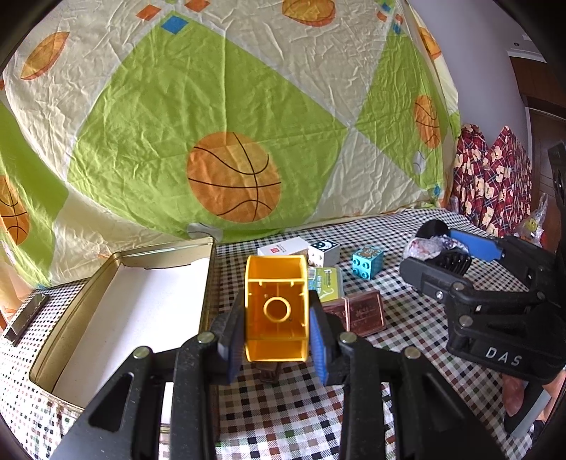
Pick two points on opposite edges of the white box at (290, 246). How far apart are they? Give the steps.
Real size ≈ 6.9 cm
Edges: (263, 246), (308, 246)
Apparent size = 308 - 263 = 45 px
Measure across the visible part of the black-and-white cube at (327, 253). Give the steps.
Real size ≈ 5.0 cm
Edges: (307, 253), (340, 253)
Apparent size = 340 - 307 = 33 px
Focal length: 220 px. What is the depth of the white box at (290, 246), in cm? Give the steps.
Depth = focal length · real size / apparent size = 220 · 6.9 / 45 = 33.7 cm
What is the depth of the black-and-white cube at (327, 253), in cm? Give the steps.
Depth = focal length · real size / apparent size = 220 · 5.0 / 33 = 33.3 cm
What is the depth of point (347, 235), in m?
0.410
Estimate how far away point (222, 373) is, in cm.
6.7
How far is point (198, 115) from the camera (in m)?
0.275
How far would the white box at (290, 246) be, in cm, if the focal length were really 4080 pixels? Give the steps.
Depth = focal length · real size / apparent size = 4080 · 6.9 / 45 = 625.6 cm
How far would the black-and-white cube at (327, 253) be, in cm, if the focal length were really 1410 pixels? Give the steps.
Depth = focal length · real size / apparent size = 1410 · 5.0 / 33 = 213.6 cm
